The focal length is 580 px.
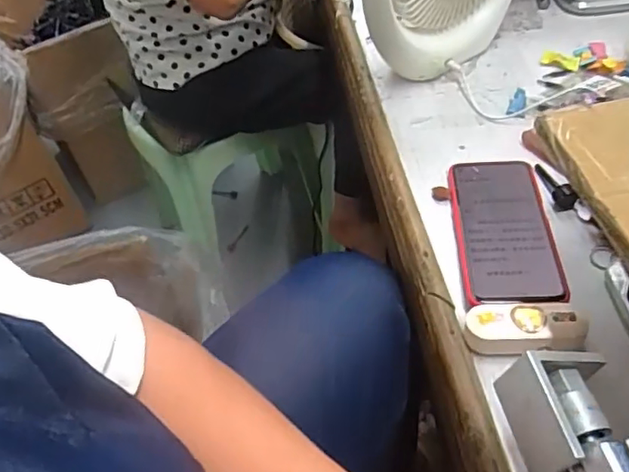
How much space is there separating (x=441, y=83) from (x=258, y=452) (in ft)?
1.491

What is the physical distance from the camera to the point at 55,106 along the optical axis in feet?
4.556

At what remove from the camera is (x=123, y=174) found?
1519mm

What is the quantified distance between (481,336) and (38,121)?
1224mm

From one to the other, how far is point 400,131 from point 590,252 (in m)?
0.223

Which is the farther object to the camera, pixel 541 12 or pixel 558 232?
pixel 541 12

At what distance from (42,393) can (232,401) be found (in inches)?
4.72

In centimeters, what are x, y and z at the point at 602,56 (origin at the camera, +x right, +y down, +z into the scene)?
(32.0, -19.9, 61.3)

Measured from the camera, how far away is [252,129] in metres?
1.012

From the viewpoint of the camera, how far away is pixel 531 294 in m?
0.432

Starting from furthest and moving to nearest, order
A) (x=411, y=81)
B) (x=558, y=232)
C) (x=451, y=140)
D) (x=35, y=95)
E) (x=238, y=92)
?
(x=35, y=95) → (x=238, y=92) → (x=411, y=81) → (x=451, y=140) → (x=558, y=232)

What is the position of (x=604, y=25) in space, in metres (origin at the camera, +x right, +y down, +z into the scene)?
(0.348, -0.252, 0.662)

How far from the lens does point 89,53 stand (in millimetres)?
1322

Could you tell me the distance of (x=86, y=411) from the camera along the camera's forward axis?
268mm

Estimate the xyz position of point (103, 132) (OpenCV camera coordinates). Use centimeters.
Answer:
(-50.6, -25.2, 143.9)

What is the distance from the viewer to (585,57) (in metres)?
0.622

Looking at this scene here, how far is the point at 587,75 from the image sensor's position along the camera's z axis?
23.91 inches

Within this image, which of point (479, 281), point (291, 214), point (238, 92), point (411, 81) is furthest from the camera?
point (291, 214)

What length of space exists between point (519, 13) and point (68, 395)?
667mm

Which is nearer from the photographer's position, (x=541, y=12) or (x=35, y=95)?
(x=541, y=12)

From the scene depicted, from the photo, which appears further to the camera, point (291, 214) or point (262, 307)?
point (291, 214)

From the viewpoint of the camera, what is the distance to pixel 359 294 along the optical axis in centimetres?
49.5

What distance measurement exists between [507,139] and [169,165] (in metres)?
0.731
